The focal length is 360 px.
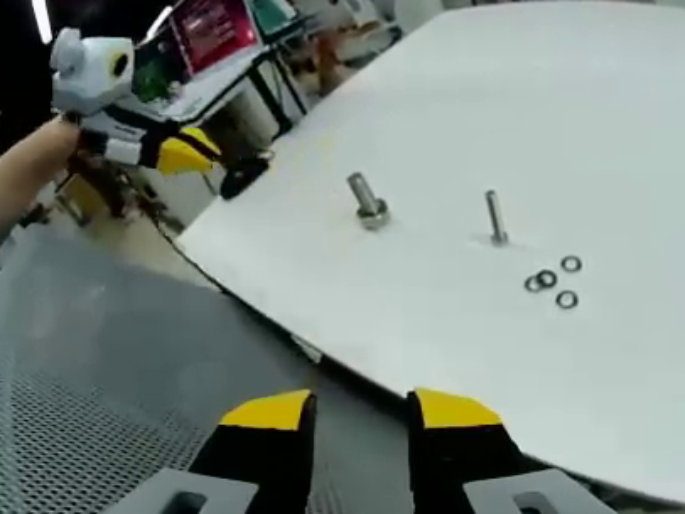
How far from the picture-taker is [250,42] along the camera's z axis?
70.2 centimetres

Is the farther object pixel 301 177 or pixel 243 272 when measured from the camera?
pixel 301 177

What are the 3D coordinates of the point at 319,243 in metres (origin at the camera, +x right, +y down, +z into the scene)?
(-0.028, -0.017, 0.439)

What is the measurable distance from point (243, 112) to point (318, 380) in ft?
7.177

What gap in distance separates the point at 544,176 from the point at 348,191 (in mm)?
259

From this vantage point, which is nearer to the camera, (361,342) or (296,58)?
(361,342)

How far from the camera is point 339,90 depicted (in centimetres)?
82.0

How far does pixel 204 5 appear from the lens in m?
0.696

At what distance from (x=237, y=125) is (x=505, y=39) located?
6.191 feet

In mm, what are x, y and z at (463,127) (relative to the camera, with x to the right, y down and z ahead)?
(177, -189, 478)

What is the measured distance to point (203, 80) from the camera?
33.06 inches

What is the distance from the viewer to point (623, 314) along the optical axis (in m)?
0.215

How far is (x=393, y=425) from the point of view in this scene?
10.14 inches

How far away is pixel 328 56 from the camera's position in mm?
2379

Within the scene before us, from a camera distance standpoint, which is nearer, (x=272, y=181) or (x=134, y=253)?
(x=272, y=181)

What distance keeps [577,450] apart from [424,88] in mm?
642

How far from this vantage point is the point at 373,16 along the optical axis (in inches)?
82.43

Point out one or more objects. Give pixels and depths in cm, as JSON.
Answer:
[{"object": "short stud", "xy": [366, 199], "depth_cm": 39.1}, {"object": "slim stud", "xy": [496, 218], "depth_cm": 29.7}]
